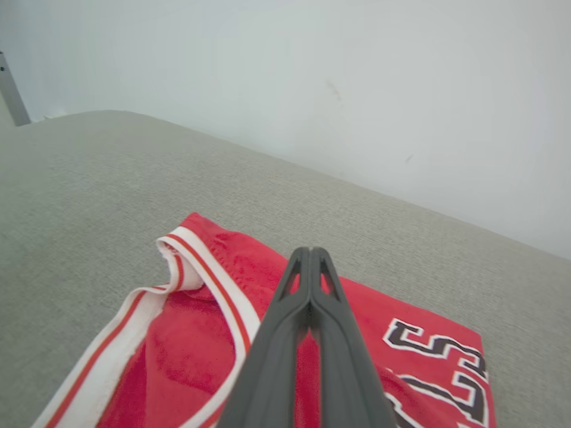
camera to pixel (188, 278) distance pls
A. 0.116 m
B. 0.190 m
B
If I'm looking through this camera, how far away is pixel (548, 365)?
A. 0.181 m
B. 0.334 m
A
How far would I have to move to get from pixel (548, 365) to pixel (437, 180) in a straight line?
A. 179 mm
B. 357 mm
B
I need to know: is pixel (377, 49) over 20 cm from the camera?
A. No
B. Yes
B
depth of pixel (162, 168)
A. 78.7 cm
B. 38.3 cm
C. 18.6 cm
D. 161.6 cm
B
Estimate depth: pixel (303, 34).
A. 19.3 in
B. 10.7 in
A
